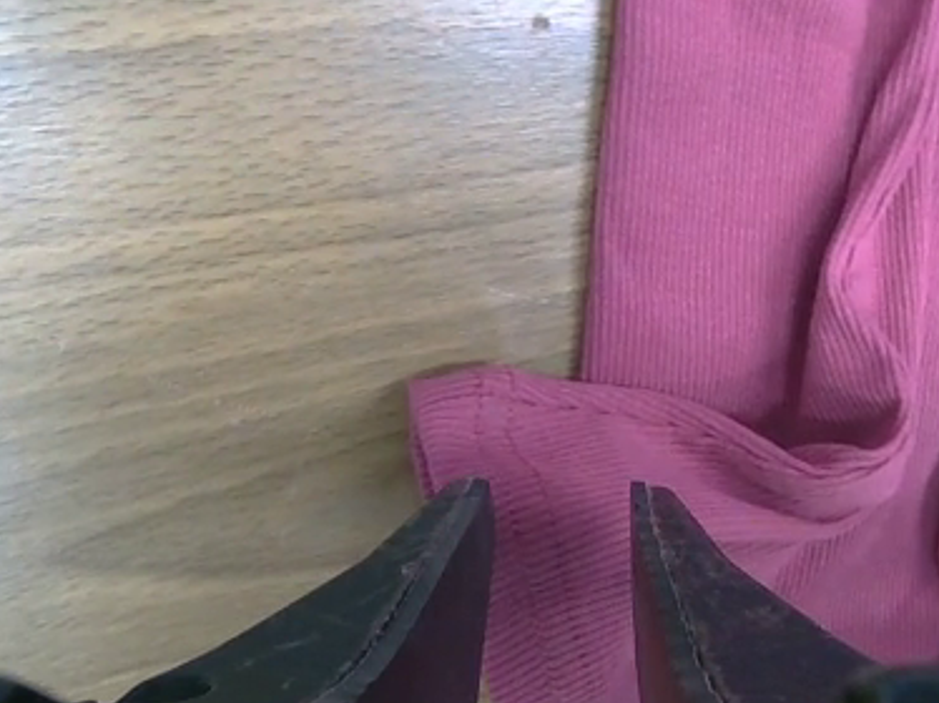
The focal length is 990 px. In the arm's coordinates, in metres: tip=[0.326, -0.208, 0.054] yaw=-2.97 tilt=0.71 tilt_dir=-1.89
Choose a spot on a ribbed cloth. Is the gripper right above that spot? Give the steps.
Ribbed cloth: at (917, 156)
Going straight down, the gripper lands at: (508, 449)
Error right in the image ≈ 0.084 m
Error up in the image ≈ 0.047 m
Image right, in the arm's axes = (cos(yaw), sin(yaw)) = (cos(-2.97), sin(-2.97)) = (-0.985, -0.171)
Image up, in the arm's axes = (-sin(yaw), cos(yaw)) = (0.171, -0.985)
Move = error right × image right + error up × image up = 0.084 × (-0.985, -0.171) + 0.047 × (0.171, -0.985) = (-0.075, -0.061) m
New position = tip + move = (0.326, -0.208) + (-0.075, -0.061) = (0.251, -0.269) m
Distance to move = √((-0.075)² + (-0.061)²) = 0.097 m
Lined up (within 0.02 m)? 0.097 ≥ 0.02, so no
